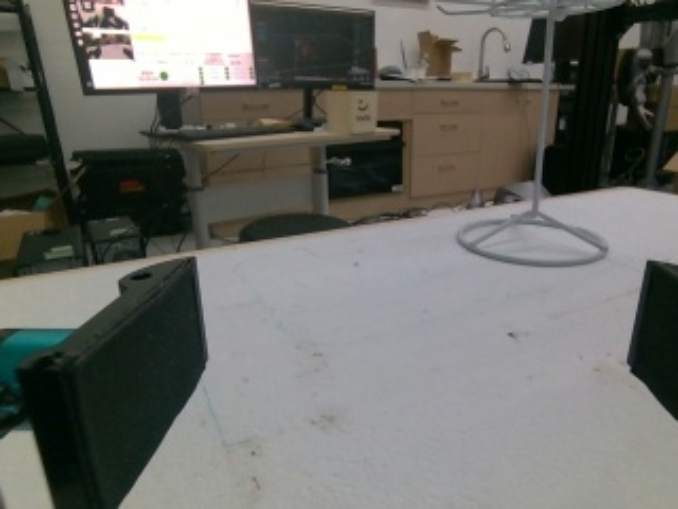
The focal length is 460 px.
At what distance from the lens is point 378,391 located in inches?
8.76

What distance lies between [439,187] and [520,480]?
10.052 ft

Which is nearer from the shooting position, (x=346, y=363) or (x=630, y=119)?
(x=346, y=363)

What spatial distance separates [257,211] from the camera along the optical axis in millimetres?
2058

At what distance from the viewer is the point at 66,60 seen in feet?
8.647

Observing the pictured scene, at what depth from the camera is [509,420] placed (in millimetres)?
197

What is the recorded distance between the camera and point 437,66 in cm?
299.8

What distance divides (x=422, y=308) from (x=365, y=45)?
1.895 meters

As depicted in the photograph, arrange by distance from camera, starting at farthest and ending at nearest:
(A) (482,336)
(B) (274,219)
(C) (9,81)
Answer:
1. (C) (9,81)
2. (B) (274,219)
3. (A) (482,336)

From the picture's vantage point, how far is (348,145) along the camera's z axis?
284.8 cm

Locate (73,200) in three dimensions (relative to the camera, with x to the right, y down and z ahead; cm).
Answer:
(-138.5, -28.3, 249.8)

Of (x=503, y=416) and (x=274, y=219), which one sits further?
(x=274, y=219)

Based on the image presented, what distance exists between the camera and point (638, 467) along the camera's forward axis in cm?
16.7

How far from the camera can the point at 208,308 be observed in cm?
31.8

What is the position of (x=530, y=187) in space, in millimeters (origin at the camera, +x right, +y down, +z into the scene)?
(1055, -367, 2458)

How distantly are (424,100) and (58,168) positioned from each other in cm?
208.6
